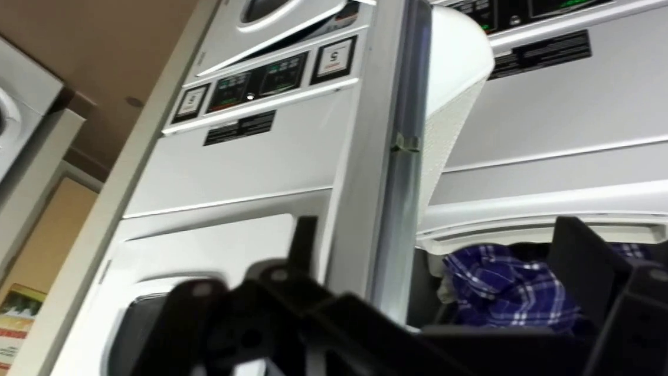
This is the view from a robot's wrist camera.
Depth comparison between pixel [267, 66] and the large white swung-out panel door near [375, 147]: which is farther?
pixel [267, 66]
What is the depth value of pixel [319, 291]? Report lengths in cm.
10.8 centimeters
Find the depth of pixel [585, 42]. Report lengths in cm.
74.5 centimeters
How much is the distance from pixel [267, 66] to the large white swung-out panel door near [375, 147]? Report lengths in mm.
1141 millimeters
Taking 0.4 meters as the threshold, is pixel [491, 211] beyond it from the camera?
yes
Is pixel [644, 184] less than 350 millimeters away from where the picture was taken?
no
